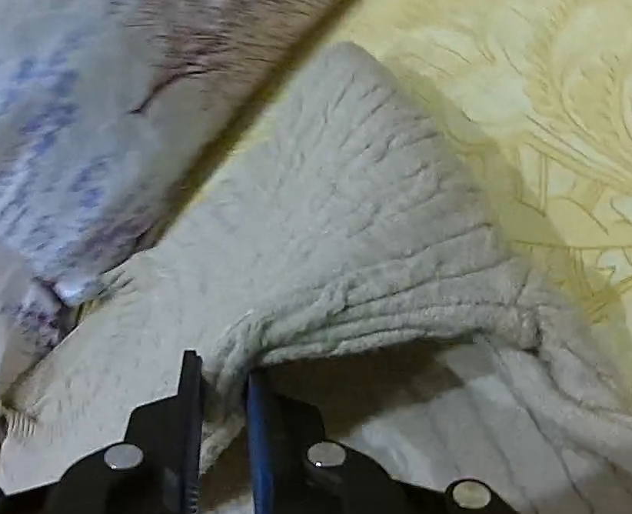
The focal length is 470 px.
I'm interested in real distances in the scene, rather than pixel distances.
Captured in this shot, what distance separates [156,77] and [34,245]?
0.443 ft

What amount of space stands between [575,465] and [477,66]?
0.143 meters

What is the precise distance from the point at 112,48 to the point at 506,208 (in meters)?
0.192

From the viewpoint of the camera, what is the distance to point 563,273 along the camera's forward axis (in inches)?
4.90

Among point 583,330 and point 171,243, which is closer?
point 583,330

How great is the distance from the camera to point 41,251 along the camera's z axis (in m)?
0.262

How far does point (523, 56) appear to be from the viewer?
15.5 centimetres

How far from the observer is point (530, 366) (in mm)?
108

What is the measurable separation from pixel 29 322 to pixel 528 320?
13.08 inches

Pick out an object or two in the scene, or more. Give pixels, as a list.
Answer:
- yellow patterned bedspread (612, 56)

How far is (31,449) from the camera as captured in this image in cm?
29.8

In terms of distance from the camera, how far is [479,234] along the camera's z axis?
119 millimetres

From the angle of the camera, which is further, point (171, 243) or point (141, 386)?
point (171, 243)

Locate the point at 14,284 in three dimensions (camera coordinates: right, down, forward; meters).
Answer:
(-0.220, 0.021, 0.296)

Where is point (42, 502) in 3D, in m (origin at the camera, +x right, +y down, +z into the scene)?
(-0.045, 0.043, 0.063)

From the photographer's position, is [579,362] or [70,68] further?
[70,68]

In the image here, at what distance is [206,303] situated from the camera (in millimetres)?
207

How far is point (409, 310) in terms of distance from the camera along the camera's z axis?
0.375 ft
